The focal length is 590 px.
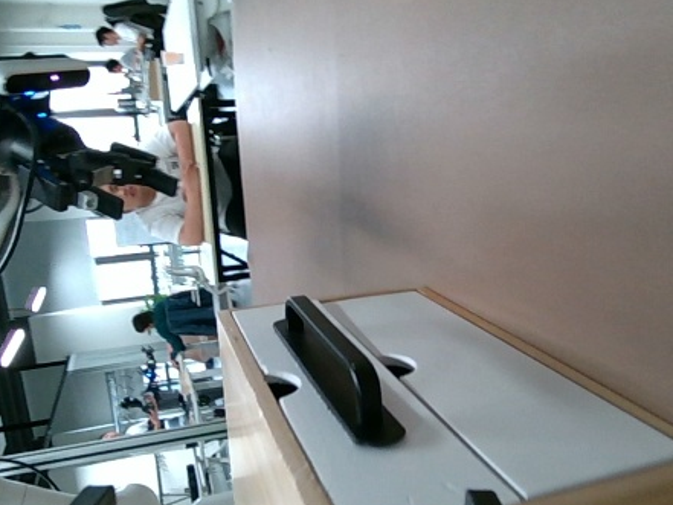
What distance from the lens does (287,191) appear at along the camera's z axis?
1.096 meters

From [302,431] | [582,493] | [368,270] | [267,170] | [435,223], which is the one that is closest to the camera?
[582,493]

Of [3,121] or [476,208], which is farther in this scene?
[3,121]

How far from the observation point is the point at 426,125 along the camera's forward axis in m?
0.561

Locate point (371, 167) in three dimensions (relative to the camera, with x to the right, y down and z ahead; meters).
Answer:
(0.041, -0.099, 0.700)

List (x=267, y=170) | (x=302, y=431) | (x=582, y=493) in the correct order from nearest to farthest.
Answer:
(x=582, y=493), (x=302, y=431), (x=267, y=170)

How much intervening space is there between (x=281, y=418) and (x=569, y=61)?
278 mm

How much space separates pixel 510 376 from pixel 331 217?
517 millimetres

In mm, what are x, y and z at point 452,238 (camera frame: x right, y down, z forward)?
(104, -12, 532)

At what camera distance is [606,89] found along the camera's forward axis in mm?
342

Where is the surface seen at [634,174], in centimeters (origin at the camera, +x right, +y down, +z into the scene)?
(16.4, -4.3, 32.7)

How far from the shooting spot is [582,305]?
37.6 centimetres

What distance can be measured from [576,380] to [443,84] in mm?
281

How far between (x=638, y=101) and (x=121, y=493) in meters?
1.023

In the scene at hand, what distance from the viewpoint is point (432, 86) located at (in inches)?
21.29

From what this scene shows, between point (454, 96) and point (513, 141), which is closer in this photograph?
point (513, 141)

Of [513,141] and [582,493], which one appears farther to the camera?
[513,141]

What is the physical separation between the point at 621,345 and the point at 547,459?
104 millimetres

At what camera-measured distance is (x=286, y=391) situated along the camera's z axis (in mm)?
379

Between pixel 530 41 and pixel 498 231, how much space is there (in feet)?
0.450

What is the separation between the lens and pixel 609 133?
0.343 metres

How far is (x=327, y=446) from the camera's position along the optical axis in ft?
0.979

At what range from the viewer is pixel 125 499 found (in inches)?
39.98
